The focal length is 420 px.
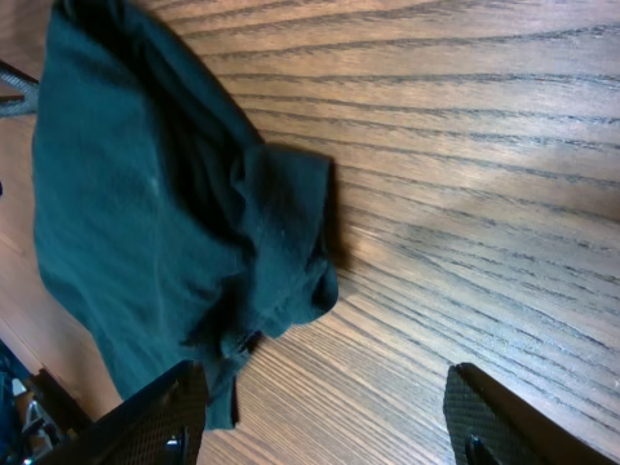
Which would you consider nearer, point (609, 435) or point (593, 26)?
point (593, 26)

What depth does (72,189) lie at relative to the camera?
0.791ft

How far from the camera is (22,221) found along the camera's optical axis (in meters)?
0.425

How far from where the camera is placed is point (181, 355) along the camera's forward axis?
0.223 metres

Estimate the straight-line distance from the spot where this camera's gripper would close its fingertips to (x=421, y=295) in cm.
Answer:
6.9

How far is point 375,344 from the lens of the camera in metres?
0.174

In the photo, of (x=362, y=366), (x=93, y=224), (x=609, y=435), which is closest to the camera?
(x=609, y=435)

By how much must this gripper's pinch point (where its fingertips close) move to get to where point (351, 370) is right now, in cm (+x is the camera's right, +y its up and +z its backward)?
(1.6, -2.8, -9.4)

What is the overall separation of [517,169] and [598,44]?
0.035m

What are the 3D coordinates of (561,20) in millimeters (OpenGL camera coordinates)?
(62, 52, -100)

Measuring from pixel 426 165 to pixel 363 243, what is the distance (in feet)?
0.134

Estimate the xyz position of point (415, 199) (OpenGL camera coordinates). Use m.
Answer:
(0.036, 0.011, -0.141)

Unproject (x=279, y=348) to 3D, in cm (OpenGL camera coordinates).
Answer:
(-1.5, -6.0, -21.8)

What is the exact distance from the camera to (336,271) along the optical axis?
175 millimetres

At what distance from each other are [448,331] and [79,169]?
20.7cm

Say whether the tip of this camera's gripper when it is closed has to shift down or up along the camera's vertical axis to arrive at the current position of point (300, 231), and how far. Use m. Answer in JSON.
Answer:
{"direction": "up", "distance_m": 0.035}

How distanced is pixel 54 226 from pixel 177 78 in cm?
14.1

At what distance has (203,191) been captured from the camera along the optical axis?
18.8 centimetres

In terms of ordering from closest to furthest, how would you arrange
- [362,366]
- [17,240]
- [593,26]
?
[593,26], [362,366], [17,240]

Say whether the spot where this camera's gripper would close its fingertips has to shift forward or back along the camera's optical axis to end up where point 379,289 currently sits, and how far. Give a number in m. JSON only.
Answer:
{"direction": "forward", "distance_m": 0.069}

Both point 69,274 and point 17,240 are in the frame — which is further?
point 17,240

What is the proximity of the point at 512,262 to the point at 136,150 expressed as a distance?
0.549ft

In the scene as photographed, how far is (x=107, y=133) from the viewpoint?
0.209m

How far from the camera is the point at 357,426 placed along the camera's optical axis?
19.9cm

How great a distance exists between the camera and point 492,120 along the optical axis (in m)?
0.117

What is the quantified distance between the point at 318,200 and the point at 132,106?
3.93 inches

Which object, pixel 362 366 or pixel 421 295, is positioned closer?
pixel 421 295
